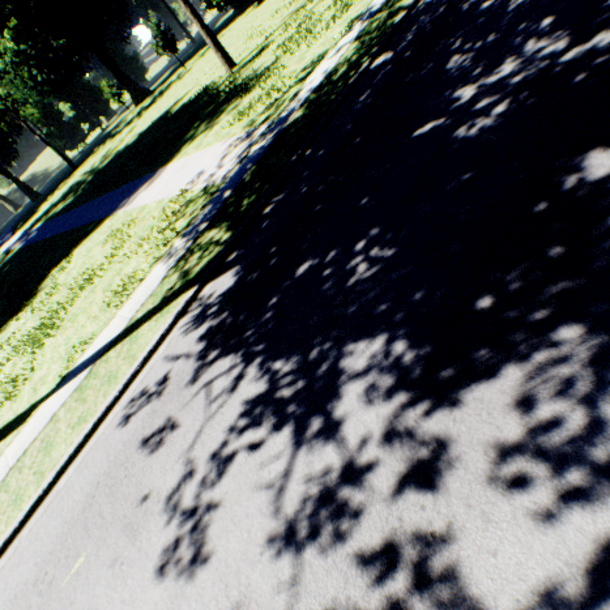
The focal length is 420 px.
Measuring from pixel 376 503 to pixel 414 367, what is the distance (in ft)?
4.79

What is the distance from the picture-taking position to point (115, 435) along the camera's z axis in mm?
7550

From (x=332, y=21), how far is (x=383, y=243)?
17.5m

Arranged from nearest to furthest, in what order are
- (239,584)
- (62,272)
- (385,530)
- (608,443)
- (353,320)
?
1. (608,443)
2. (385,530)
3. (239,584)
4. (353,320)
5. (62,272)

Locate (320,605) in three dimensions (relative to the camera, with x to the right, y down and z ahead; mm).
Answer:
(137, 2583, 3363)

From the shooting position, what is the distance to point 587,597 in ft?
7.74

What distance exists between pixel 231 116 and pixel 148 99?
185 ft

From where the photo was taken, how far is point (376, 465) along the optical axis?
3.90 metres

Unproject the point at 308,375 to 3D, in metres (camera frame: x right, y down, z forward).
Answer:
(0.07, 0.93, 5.36)

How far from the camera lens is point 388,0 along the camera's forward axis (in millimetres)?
15180

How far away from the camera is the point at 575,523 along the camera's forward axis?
104 inches

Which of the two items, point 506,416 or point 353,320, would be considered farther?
point 353,320

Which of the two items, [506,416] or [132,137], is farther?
[132,137]

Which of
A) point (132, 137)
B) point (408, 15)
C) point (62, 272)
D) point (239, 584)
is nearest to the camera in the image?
point (239, 584)

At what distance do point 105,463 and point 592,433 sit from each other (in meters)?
7.18

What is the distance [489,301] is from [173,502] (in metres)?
4.65

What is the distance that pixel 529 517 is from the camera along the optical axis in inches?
112

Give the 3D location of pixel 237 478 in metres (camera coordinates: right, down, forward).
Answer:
(-0.81, 2.11, 4.96)

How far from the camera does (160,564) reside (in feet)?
15.8

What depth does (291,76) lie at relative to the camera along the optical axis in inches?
683

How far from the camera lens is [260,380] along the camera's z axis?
19.4 feet

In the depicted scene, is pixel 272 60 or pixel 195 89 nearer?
pixel 272 60

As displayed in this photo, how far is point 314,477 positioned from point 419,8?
13.8 meters
